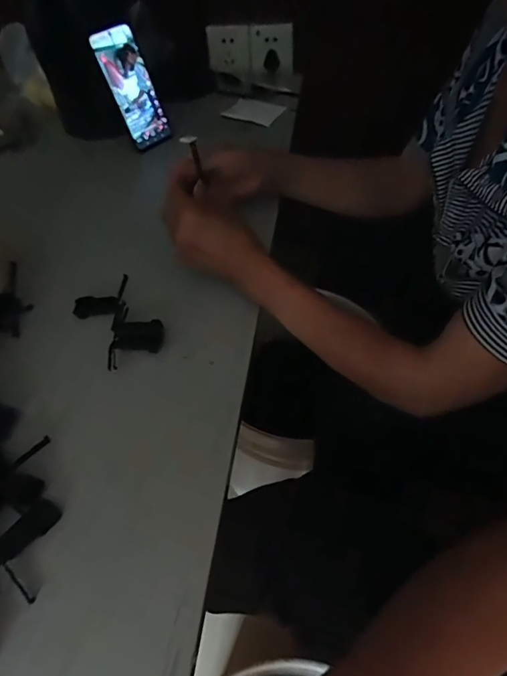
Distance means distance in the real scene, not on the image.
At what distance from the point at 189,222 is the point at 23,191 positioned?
315 mm

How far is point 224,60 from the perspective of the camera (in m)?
0.959

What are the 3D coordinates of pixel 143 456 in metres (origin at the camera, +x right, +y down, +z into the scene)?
(-0.094, 0.102, 0.385)

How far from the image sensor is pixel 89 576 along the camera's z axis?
0.332m

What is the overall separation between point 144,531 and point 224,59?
959 mm

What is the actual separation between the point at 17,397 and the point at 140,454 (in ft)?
0.421

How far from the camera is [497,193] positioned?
36.4 cm

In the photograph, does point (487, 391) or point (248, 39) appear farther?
point (248, 39)

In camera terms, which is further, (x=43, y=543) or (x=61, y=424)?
(x=61, y=424)

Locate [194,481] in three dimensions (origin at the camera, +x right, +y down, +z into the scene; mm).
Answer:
(-49, 121, 378)

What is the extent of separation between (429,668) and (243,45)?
1062mm

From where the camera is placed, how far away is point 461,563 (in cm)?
32.3

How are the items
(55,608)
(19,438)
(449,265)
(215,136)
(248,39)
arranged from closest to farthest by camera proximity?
(55,608) < (19,438) < (449,265) < (215,136) < (248,39)

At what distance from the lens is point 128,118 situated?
2.278 feet

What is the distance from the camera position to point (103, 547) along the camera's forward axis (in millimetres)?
344

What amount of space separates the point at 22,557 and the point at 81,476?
0.220ft

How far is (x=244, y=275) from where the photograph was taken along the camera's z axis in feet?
1.508

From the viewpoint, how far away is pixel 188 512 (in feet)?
1.195

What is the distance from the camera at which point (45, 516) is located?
1.118 feet

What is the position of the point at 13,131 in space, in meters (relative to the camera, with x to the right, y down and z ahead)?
(-0.397, -0.342, 0.744)

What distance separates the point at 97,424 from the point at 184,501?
103mm

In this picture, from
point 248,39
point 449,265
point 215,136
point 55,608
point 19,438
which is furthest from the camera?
point 248,39

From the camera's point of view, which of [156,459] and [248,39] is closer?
[156,459]
